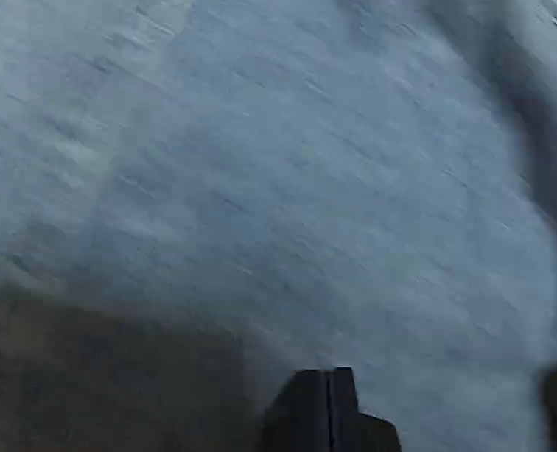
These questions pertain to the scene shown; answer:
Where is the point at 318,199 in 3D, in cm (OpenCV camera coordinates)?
(1.3, -0.9, 15.0)

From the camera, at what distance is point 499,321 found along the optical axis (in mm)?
157

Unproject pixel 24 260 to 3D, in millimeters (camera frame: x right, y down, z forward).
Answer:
(-84, 10, 133)

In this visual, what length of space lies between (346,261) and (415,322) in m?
0.034

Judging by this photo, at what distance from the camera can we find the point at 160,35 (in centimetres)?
14.7

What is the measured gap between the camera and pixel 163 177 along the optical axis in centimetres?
14.4

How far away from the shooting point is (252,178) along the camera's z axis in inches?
5.79

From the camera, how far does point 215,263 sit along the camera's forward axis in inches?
5.73

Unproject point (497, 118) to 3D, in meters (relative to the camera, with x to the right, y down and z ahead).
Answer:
(0.091, -0.047, 0.173)

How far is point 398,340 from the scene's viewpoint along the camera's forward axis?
0.151 metres

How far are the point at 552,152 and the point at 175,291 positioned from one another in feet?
0.531

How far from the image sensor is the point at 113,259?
5.55 inches

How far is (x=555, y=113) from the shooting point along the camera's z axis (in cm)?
16.8

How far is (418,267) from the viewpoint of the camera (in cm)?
15.5

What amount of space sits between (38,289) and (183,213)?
0.056 meters

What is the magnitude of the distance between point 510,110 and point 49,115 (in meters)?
0.180

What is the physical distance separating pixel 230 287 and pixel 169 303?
0.069 ft

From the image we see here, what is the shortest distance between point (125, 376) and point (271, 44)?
125 mm
